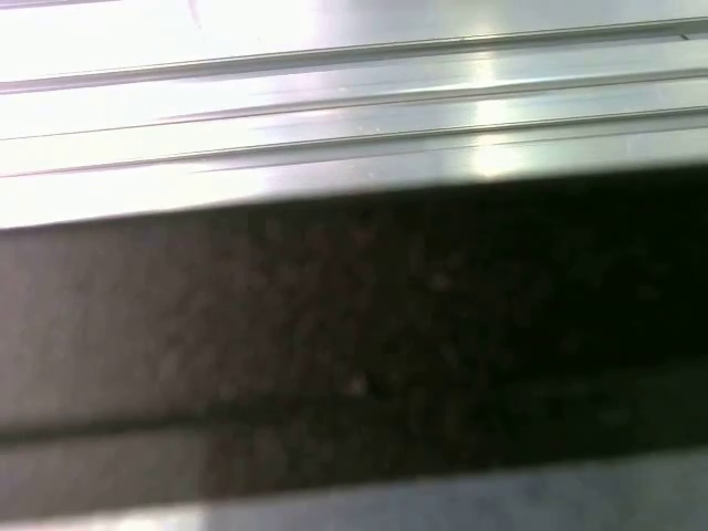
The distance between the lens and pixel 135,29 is 18.9 cm.
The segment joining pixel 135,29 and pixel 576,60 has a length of 19.4 cm.
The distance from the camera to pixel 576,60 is 19.2 cm.
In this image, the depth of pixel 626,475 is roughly 16.8 cm.
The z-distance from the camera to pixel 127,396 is 17.2 cm.
